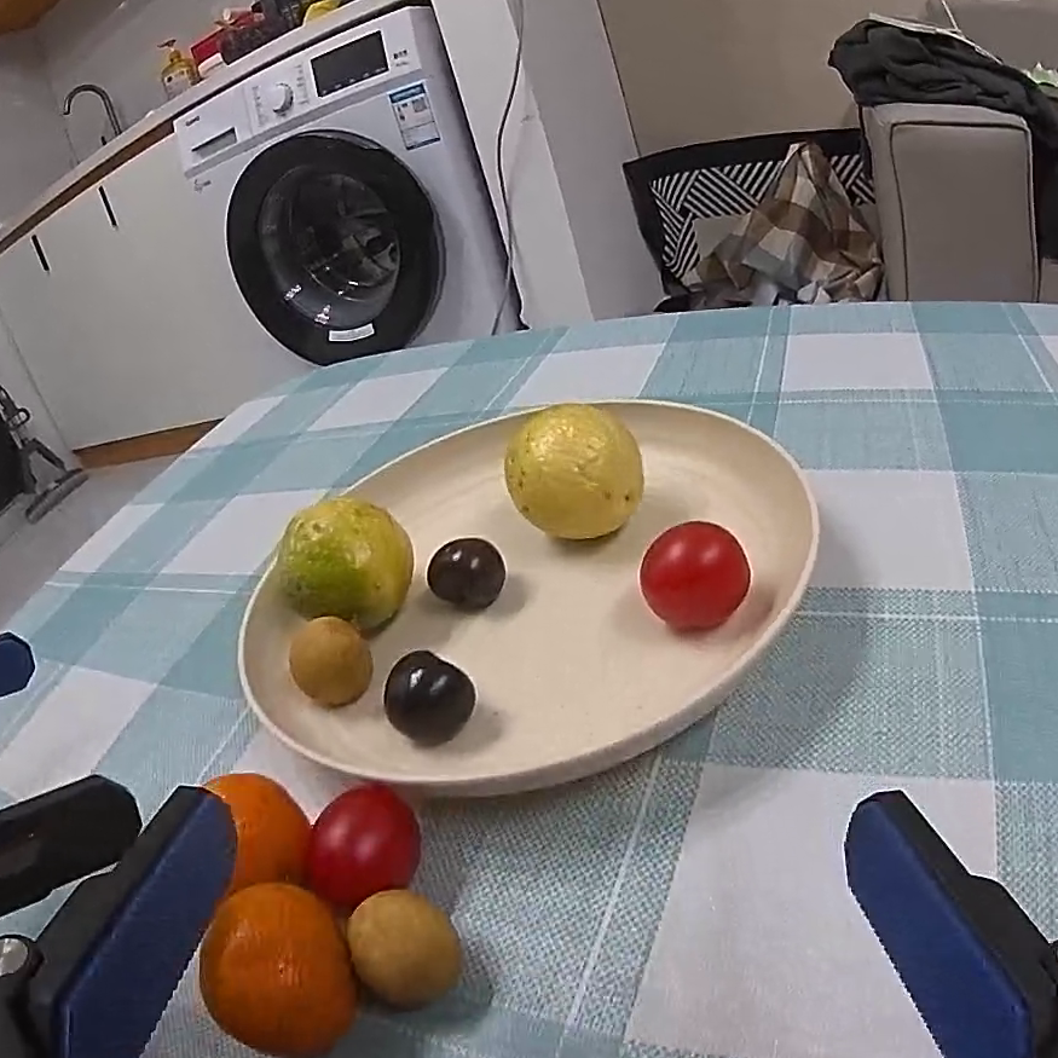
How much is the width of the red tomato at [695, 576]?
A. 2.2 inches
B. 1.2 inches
B
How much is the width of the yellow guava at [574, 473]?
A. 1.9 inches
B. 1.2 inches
A
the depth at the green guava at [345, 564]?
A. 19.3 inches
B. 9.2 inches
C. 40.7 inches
B
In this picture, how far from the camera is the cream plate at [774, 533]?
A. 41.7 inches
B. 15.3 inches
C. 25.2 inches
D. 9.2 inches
D
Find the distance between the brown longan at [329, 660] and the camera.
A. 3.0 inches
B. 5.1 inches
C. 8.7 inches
C
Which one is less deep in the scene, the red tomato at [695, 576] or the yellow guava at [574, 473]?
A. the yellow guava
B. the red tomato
B
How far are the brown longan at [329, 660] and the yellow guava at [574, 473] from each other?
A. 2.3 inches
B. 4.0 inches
B
